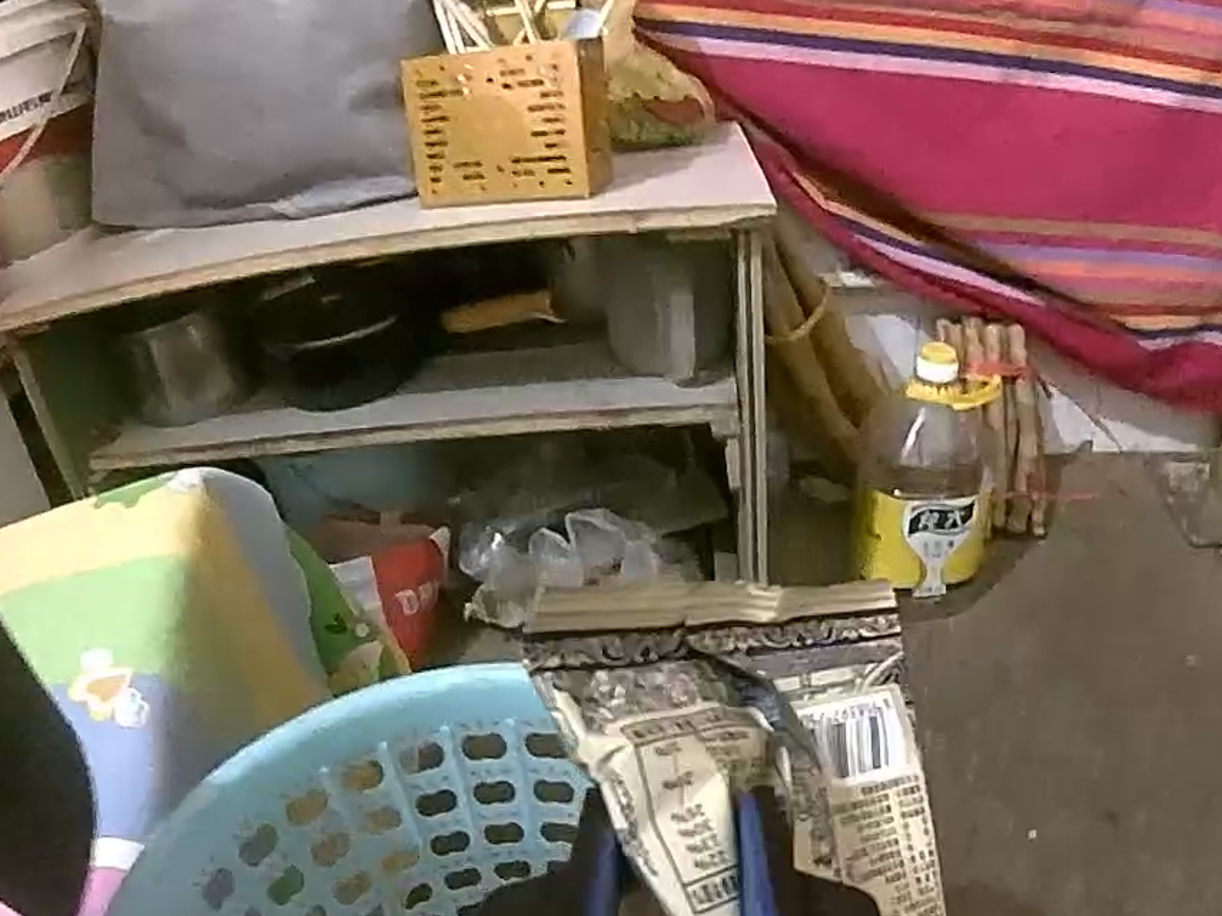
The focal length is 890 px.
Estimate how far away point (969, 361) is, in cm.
100.3
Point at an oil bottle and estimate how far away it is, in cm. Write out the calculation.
Pixel: (922, 517)
Opposite edges: (860, 469), (983, 469)
Size in pixels = 983 − 860 = 123 px
Physical size ≈ 14.5 cm
Depth = focal length × physical size ÷ size in pixels = 890 × 14.5 ÷ 123 = 104.9 cm
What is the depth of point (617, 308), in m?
0.796
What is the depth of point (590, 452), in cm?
105.5
